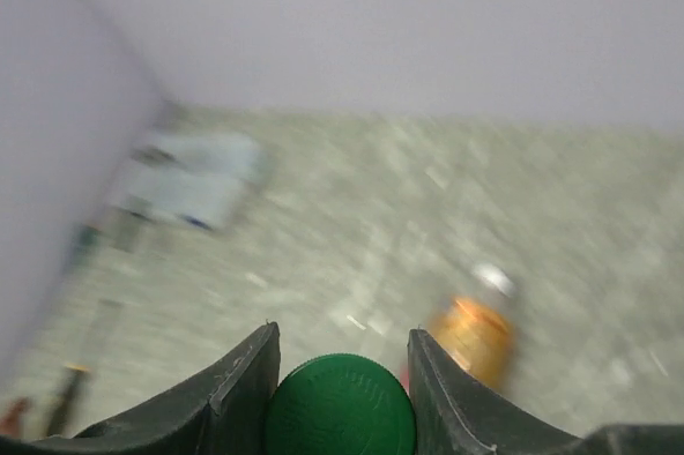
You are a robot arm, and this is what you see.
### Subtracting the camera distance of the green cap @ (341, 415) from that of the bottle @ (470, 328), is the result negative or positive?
positive

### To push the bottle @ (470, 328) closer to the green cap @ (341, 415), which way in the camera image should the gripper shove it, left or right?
left

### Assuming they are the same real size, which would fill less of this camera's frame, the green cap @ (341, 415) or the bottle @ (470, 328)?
the bottle

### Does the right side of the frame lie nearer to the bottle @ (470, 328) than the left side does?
yes

